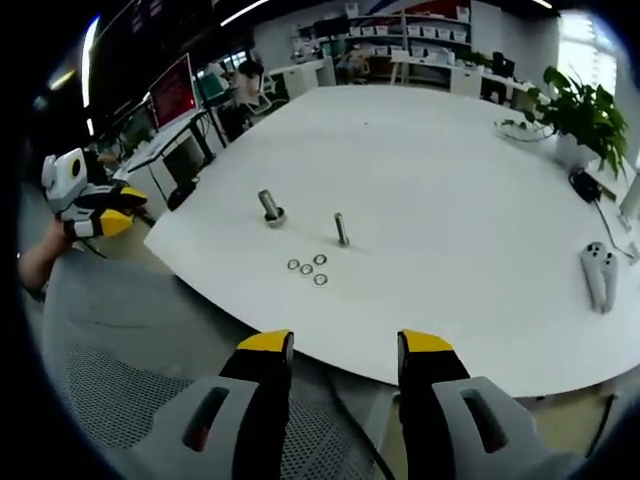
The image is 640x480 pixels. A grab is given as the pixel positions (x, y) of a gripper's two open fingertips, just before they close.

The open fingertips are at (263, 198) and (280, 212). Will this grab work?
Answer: Yes

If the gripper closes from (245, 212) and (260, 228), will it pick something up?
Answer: No

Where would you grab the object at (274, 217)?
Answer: [[255, 218], [284, 196]]

